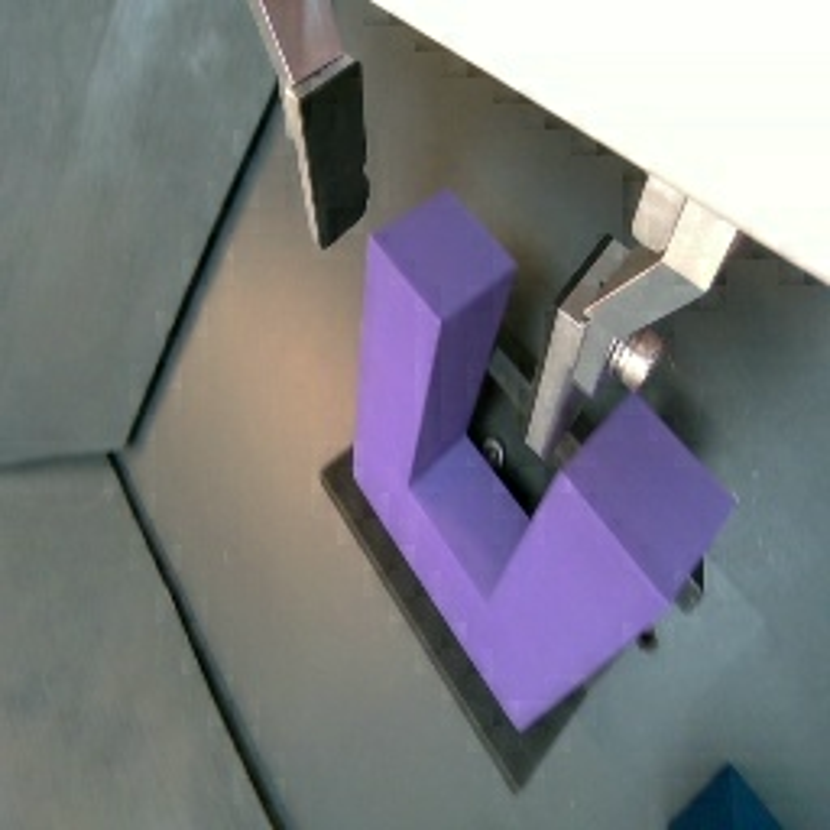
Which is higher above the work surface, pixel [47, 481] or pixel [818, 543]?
pixel [47, 481]

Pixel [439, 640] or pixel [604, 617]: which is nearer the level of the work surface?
pixel [439, 640]

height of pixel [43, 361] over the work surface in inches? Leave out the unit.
1.9

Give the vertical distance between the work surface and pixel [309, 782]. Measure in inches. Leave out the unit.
0.0

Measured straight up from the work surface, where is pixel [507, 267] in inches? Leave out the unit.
2.9

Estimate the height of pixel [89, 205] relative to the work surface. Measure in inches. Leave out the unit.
2.0

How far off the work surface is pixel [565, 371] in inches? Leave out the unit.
3.5

